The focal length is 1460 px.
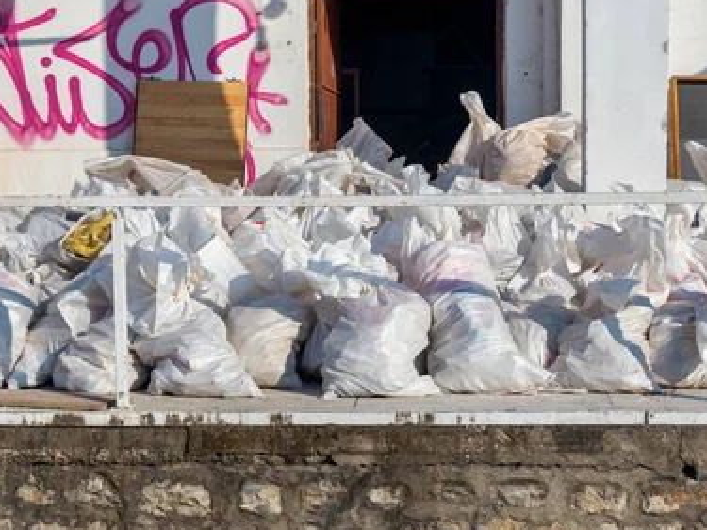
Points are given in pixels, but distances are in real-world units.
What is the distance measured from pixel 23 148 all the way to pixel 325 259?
5.23m

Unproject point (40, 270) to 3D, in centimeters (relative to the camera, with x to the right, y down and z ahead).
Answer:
(-132, 2, 616)

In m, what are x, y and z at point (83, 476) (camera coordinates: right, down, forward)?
(-0.91, 0.71, 4.89)

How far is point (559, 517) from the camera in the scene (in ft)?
15.7

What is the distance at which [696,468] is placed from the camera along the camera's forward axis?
187 inches

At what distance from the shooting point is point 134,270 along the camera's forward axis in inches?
210

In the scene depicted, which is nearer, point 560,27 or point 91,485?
point 91,485

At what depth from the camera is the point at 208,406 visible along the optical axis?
4.95 meters

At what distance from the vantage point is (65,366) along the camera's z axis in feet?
17.3

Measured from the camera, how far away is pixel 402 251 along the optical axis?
19.0ft

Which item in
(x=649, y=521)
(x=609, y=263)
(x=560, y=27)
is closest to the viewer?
(x=649, y=521)

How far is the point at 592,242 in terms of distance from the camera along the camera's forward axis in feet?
19.2

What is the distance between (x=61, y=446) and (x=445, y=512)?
1.30m

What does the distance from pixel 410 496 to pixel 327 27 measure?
6.00m

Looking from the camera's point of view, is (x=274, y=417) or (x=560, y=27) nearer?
(x=274, y=417)

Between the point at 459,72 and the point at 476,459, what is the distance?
9864mm

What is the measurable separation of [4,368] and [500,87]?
5500 mm

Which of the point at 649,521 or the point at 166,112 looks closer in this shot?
the point at 649,521

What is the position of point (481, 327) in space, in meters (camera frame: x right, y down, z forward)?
(0.45, 0.22, 5.19)

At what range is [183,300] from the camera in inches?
209

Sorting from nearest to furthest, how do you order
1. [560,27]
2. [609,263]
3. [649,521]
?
[649,521] → [609,263] → [560,27]

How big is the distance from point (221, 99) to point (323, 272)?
4.77 metres

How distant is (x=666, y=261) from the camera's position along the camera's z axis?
557cm
